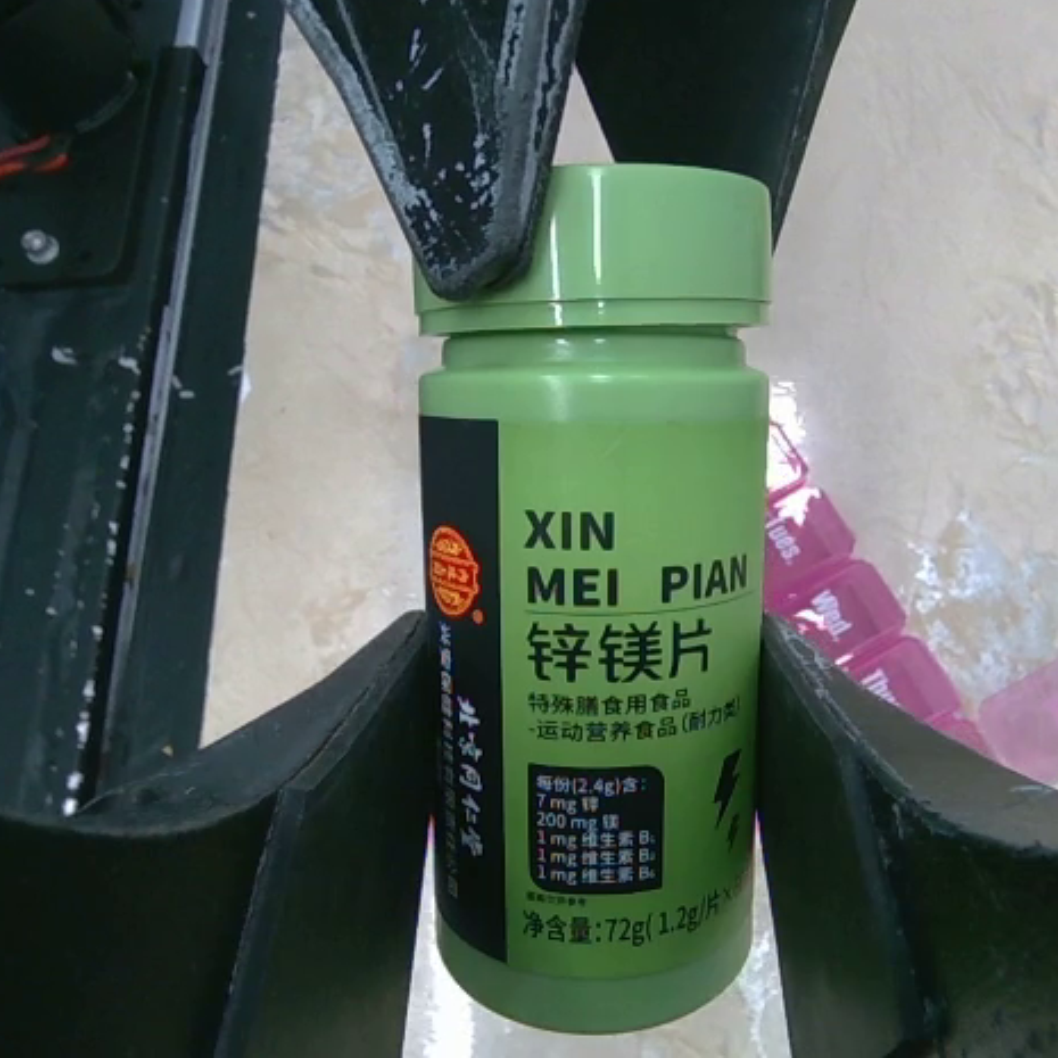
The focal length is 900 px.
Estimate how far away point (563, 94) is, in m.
0.095
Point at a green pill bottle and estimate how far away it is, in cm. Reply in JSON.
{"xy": [594, 408], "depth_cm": 10.8}
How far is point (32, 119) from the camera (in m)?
0.376
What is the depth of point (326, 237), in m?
0.373
